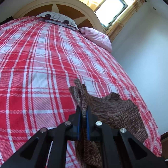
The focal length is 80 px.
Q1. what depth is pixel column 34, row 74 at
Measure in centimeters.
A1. The depth is 18.1 centimeters.

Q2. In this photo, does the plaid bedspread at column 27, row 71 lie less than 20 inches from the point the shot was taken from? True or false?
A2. true

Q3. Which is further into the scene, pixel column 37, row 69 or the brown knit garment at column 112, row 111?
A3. The farther one is the brown knit garment at column 112, row 111.

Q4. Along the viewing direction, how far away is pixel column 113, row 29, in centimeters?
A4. The camera is 132.3 centimeters from pixel column 113, row 29.

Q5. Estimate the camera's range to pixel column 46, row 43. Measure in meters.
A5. 0.343 meters.

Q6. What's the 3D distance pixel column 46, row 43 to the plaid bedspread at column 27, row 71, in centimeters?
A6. Close to 25.1 centimeters.

